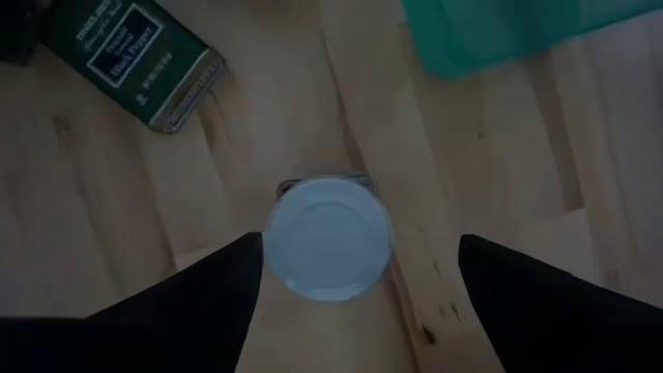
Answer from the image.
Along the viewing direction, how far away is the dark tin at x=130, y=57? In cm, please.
Approx. 18.4 cm.
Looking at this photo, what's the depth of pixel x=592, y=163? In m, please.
Approx. 0.228 m.
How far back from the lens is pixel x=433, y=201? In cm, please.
Approx. 22.8 cm.
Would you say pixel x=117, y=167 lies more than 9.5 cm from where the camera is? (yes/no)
Yes.
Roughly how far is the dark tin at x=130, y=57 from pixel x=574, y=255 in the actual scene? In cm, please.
Approx. 30.9 cm.
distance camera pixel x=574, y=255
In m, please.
Approx. 0.233 m.
